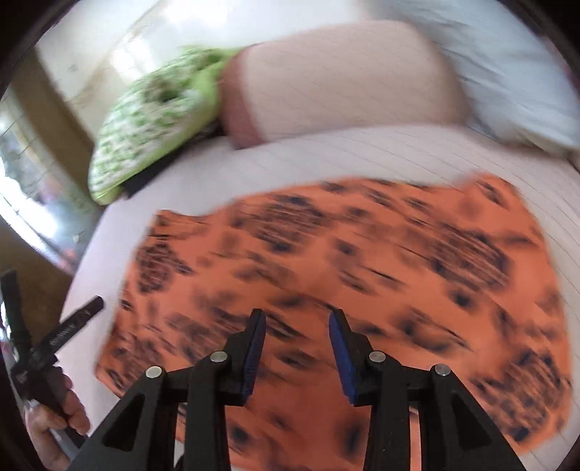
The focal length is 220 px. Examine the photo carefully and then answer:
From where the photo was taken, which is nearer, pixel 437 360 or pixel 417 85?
pixel 437 360

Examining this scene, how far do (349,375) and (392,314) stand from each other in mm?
97

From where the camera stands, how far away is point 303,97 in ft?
1.169

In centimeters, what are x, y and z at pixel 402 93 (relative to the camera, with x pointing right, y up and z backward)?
(20.2, 30.2, -29.9)

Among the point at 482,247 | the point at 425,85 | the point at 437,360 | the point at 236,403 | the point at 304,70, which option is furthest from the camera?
the point at 304,70

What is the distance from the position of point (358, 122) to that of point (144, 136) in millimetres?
435

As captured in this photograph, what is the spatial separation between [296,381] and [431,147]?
0.401 m

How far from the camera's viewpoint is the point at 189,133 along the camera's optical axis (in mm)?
367

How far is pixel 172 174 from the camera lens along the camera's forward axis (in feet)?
1.734

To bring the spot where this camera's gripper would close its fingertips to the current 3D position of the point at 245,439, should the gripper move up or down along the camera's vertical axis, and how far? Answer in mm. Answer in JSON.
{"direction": "down", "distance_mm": 96}

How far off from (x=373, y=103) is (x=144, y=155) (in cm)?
49.4

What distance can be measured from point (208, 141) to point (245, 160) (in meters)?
0.225

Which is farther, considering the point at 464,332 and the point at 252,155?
the point at 252,155

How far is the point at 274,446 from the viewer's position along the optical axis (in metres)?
0.111

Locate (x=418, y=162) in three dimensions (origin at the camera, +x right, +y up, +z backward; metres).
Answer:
(0.196, 0.145, -0.289)

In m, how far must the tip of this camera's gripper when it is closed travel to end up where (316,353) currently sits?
0.040

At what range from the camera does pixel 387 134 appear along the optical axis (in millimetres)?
362

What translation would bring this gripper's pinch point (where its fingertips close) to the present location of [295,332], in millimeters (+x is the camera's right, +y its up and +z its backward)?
(0, -21, -32)

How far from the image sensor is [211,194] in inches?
16.06

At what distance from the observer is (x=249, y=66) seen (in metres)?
0.373

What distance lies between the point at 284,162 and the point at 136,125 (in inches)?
12.99

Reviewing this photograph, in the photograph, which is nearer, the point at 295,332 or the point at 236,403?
the point at 236,403

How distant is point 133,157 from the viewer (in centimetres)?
38.7

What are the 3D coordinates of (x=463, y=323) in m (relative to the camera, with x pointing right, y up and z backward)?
(0.126, -0.051, -0.126)

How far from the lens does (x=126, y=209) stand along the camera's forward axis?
21.13 inches

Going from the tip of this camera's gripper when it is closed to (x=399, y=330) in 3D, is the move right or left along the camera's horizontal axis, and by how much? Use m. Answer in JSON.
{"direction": "right", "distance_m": 0.074}

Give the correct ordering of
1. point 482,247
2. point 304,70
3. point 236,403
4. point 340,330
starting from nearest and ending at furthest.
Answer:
point 236,403
point 340,330
point 482,247
point 304,70
